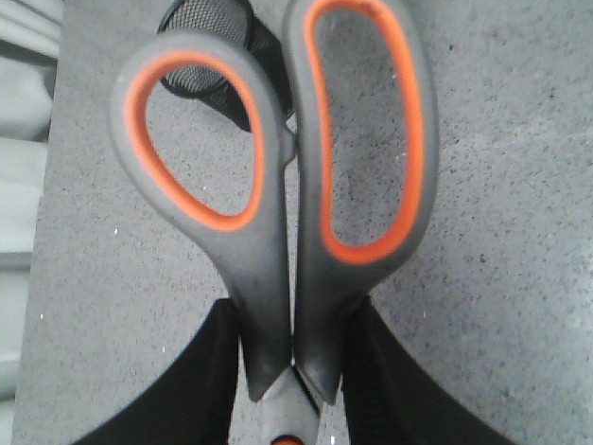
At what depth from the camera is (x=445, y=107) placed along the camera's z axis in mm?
349

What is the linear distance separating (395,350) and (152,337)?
38.5 centimetres

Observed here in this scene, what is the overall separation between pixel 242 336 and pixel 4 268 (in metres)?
0.514

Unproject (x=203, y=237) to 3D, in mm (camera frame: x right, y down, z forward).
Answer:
(-21, 3, 106)

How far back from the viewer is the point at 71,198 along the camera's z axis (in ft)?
1.676

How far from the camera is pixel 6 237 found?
19.93 inches

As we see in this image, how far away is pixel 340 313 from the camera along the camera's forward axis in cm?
11.3

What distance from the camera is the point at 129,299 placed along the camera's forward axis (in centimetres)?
45.5

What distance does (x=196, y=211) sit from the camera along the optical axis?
4.12 inches

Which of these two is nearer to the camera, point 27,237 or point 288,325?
point 288,325

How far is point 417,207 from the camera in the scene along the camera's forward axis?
0.362 feet

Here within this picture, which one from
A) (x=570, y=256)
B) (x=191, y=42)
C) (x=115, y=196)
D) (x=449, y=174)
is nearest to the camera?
(x=191, y=42)

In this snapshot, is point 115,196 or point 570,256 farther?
point 115,196

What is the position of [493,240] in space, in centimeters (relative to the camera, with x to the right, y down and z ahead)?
(13.5, 1.2, 32.2)

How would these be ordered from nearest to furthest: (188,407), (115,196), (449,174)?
(188,407), (449,174), (115,196)

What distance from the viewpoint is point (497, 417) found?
0.307 metres

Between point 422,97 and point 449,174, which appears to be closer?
point 422,97

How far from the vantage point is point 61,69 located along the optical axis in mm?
550

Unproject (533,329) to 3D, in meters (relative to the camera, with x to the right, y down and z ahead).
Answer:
(0.152, 0.068, 0.304)

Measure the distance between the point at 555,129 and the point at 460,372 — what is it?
0.175 m

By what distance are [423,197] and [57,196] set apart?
507 mm

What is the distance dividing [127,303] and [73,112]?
23.6cm

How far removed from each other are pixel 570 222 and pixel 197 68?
277mm
